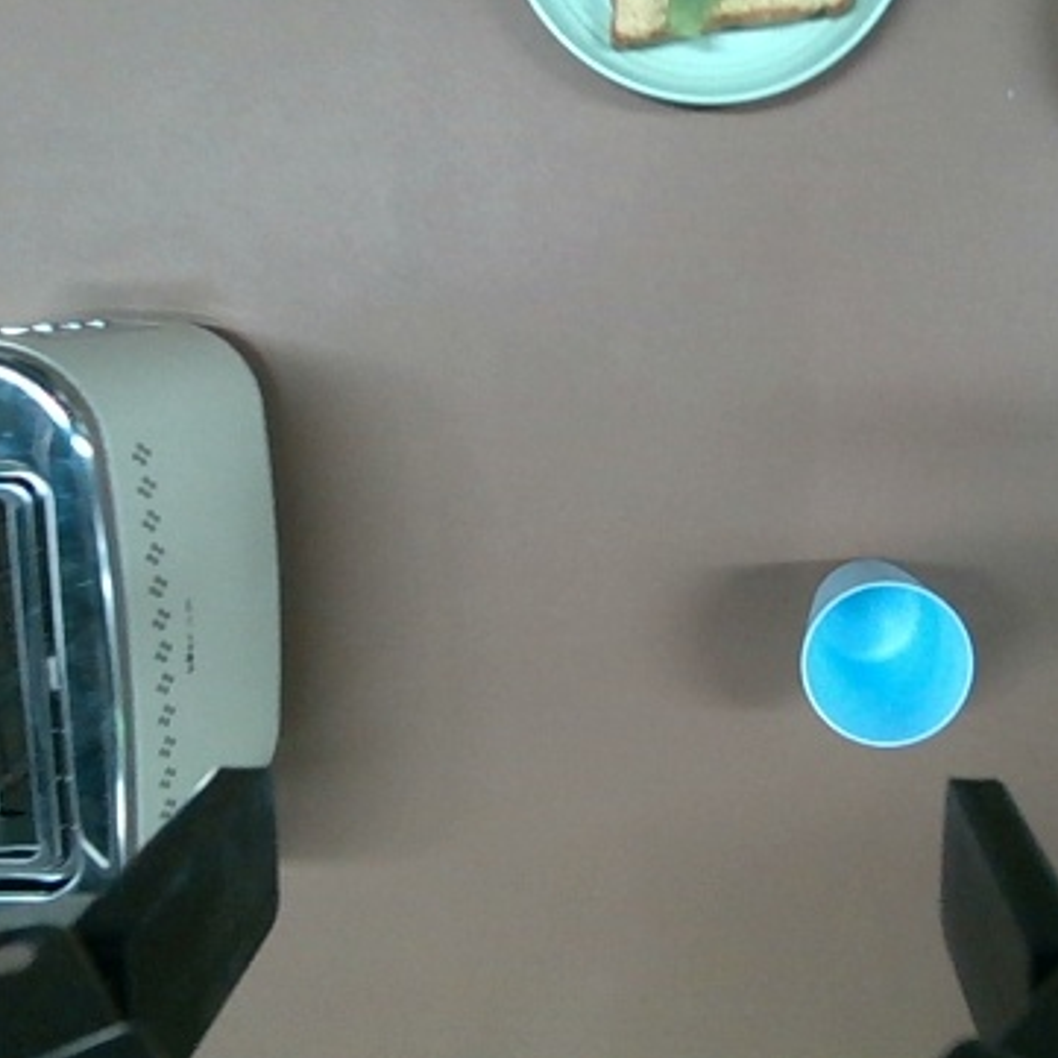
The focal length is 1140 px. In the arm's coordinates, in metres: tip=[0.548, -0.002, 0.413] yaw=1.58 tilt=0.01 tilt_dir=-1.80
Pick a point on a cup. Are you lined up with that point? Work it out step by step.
Cup: at (886, 663)
Where the gripper would land: (675, 462)
Error right in the picture ~ 0.107 m
Error up in the picture ~ -0.106 m
Picture right, in the arm's axes = (cos(yaw), sin(yaw)) = (cos(1.58), sin(1.58)) = (-0.009, 1.000)
Picture up, in the arm's axes = (-sin(yaw), cos(yaw)) = (-1.000, -0.009)
Move = error right * picture right + error up * picture up = 0.107 * (-0.009, 1.000) + (-0.106) * (-1.000, -0.009) = (0.105, 0.108) m
New position = tip + move = (0.548, -0.002) + (0.105, 0.108) = (0.653, 0.106) m
Length of the move = sqrt(0.105**2 + 0.108**2) = 0.151 m
Lined up (within 0.02 m)? 0.151 >= 0.02, so no
